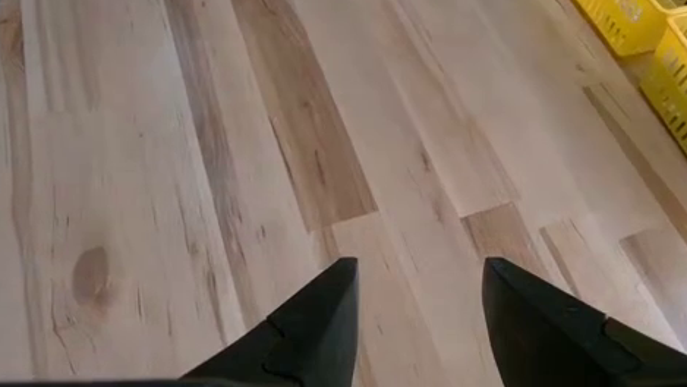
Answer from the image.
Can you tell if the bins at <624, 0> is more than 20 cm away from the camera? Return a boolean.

true

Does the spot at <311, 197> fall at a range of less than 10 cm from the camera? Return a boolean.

false

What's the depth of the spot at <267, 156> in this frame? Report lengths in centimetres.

Looks like 29.1 cm.

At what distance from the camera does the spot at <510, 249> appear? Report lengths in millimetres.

271 mm or so.

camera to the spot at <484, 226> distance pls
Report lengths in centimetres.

27.7 cm.

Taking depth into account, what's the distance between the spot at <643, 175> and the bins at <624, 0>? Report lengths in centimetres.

Estimated: 12.7 cm.

